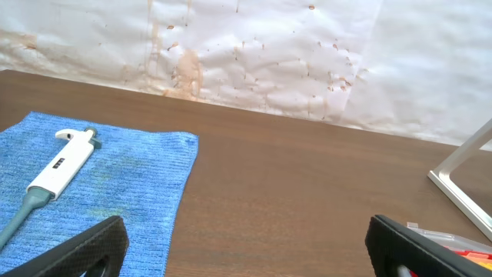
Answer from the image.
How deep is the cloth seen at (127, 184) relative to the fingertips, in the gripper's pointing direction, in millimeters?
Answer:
194 mm.
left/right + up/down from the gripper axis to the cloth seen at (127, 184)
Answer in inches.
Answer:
6.6 in left and 5.2 in down.
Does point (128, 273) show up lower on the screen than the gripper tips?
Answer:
Yes.
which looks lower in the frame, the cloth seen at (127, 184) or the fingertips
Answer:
The fingertips.
